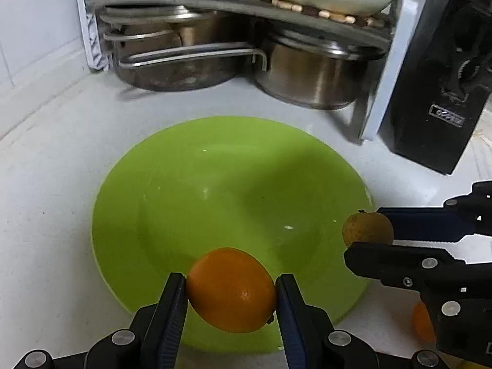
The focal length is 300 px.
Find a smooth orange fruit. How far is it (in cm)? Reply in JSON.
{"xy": [230, 289], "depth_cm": 10.7}
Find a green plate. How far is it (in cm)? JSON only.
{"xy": [259, 187], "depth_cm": 25.5}
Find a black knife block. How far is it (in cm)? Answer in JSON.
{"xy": [461, 48], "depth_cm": 18.7}
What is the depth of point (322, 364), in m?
0.071
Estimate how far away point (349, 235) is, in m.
0.145
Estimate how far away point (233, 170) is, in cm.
26.7
